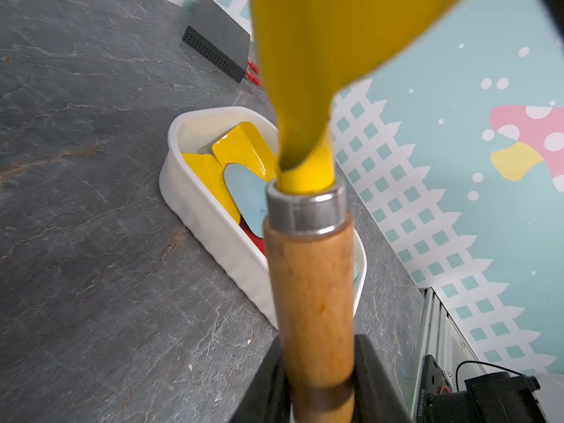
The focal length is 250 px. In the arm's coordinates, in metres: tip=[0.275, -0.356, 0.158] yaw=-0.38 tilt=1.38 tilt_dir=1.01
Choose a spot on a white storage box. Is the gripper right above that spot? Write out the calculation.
White storage box: at (197, 128)
Where the gripper would land: (173, 415)
Gap right in the image ≈ -0.084 m (measured parallel to the ground, though from here the point appears right of the landing spot)
Gap up in the image ≈ 0.192 m
Image right, in the arm's axes = (cos(yaw), sin(yaw)) = (cos(-0.38), sin(-0.38)) = (0.929, -0.371)
Image up, in the arm's axes = (-sin(yaw), cos(yaw)) = (0.371, 0.929)
Move = gap right × image right + gap up × image up = -0.084 × (0.929, -0.371) + 0.192 × (0.371, 0.929) = (-0.007, 0.210) m
Target = tip + move = (0.275, -0.356) + (-0.007, 0.210) = (0.268, -0.146) m
Length of the move = √((-0.007)² + 0.210²) = 0.210 m
Lined up (within 0.02 m)? 0.210 ≥ 0.02, so no
